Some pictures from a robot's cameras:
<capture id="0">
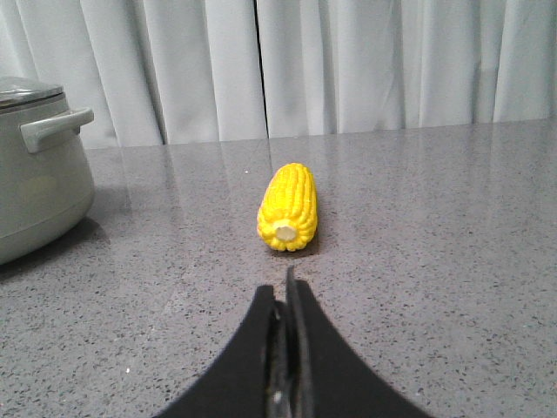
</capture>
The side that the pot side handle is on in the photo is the left.
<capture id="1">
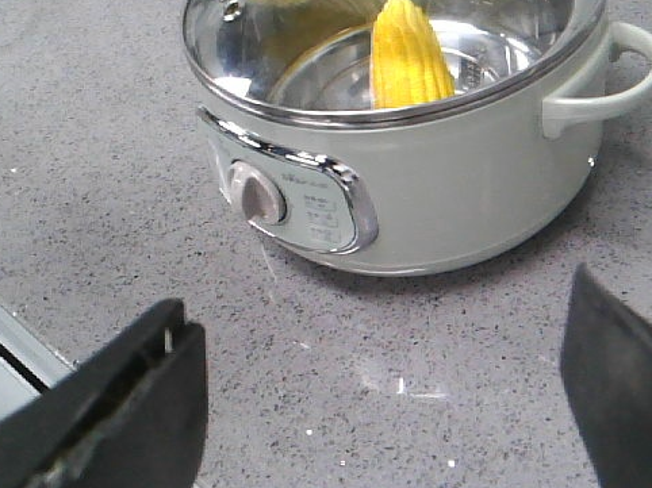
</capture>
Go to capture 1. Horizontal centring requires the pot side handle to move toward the left.
